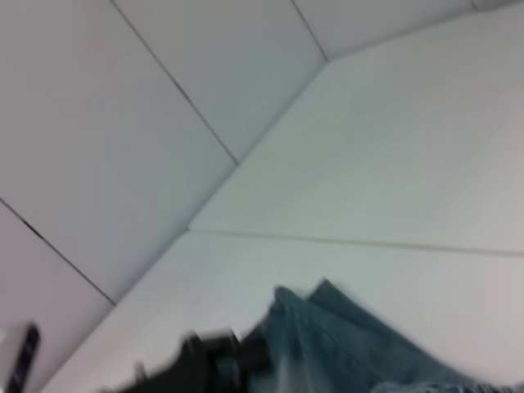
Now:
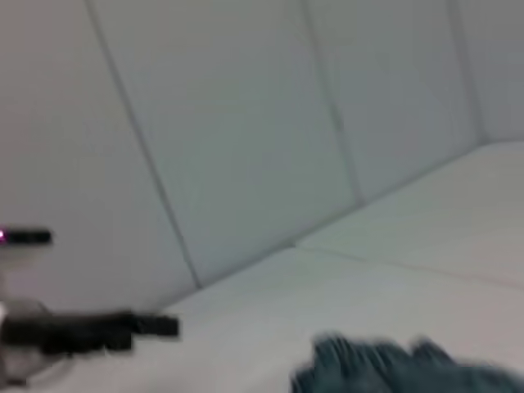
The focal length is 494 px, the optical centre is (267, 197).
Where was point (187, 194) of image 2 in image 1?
[62, 227]
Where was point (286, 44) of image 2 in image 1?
[104, 41]
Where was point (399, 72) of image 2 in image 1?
[230, 27]
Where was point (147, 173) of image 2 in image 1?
[11, 225]
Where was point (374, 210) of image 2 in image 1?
[249, 170]
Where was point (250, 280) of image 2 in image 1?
[154, 285]
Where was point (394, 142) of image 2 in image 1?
[247, 97]
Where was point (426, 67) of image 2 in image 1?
[254, 13]
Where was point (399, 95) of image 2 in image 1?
[236, 50]
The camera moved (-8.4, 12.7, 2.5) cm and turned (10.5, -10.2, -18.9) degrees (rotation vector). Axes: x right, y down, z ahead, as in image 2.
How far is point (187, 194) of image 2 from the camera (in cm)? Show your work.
Same point in image 1: (62, 227)
Lens distortion: small
Corrected for the turn = (62, 227) rotated by (-10.5, 10.2, 18.9) degrees = (142, 262)
Disparity in y = 262 − 194 = 68 px
Pixels from centre = 262 − 197 = 65 px
Depth = (focal length × move down − pixels from centre × move ahead) / disparity = (494 × 12.7 − 65 × 2.5) / 68 = (6273.8 − 162.5) / 68 = 6111.3 / 68 = 89.9 cm
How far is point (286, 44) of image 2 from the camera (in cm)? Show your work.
Same point in image 1: (104, 41)
Lens distortion: small
Corrected for the turn = (104, 41) rotated by (-10.5, 10.2, 18.9) degrees = (241, 112)
Disparity in y = 112 − 44 = 68 px
Pixels from centre = 112 − 197 = -85 px
Depth = (focal length × move down − pixels from centre × move ahead) / disparity = (494 × 12.7 − (-85) × 2.5) / 68 = (6273.8 − (-212.5)) / 68 = 6486.3 / 68 = 95.4 cm
